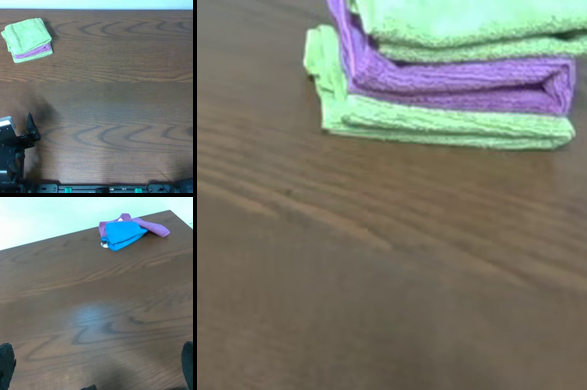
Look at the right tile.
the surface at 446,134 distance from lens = 15.7 in.
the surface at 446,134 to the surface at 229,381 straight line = 8.3 in.
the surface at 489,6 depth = 14.5 in.
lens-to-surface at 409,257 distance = 12.7 in.
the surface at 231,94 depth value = 16.1 in.
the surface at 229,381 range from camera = 9.9 in.
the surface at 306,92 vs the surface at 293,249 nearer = The surface at 293,249.
